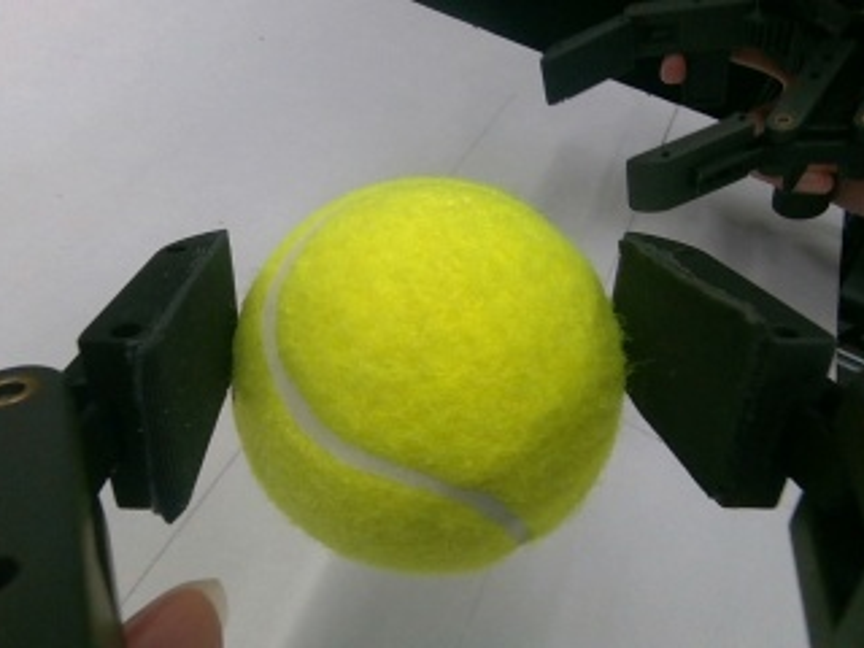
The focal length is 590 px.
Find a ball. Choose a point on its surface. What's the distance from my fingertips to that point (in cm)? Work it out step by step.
Where the fingertips would meet: at (411, 299), depth ≈ 10.8 cm
Ball: at (427, 398), depth ≈ 6.7 cm
Forward = object depth - fingertip depth = 6.7 - 10.8 = -4.1 cm
Right of the fingertips ≈ 0.0 cm
Down from the fingertips ≈ 1.3 cm
Distance = √(forward² + right² + down²) = √((-4.1)² + 0.0² + 1.3²) = 4.3 cm
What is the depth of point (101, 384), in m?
0.07
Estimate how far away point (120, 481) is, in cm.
7.7
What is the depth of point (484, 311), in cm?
6.9
